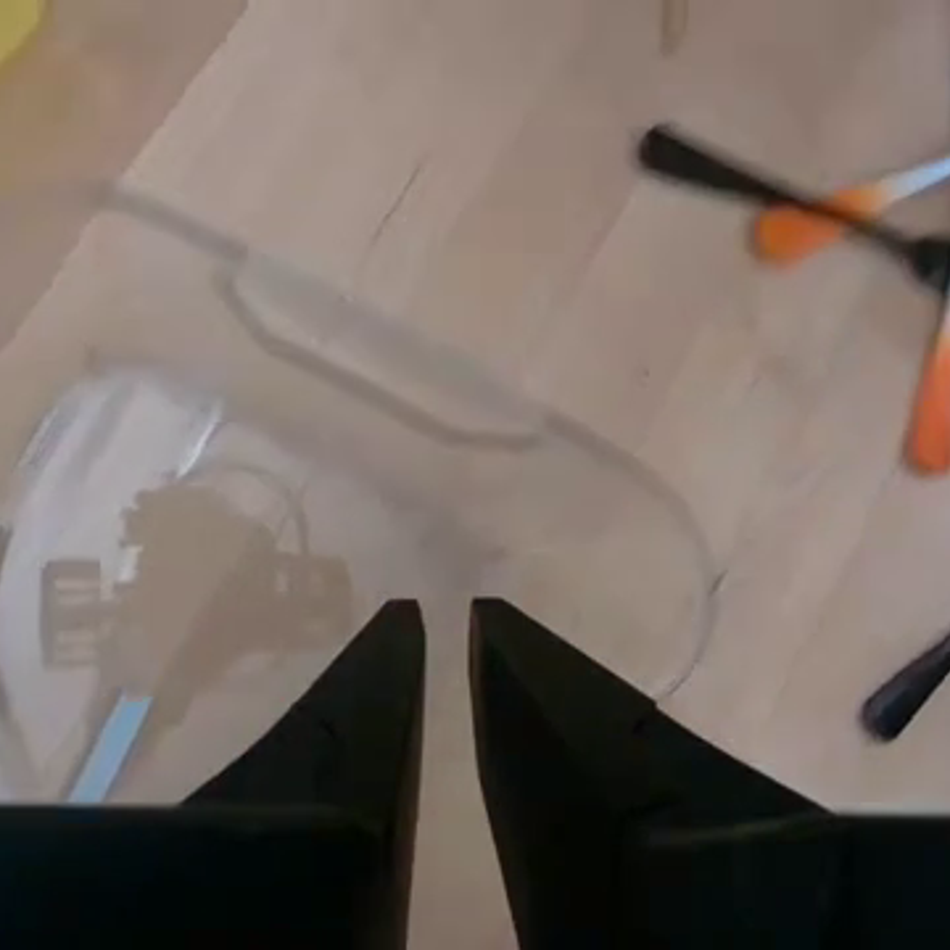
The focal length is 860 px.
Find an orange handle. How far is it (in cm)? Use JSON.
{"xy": [930, 449], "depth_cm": 31.8}
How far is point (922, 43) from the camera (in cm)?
32.6
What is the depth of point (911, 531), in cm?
31.6
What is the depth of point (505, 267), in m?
0.285
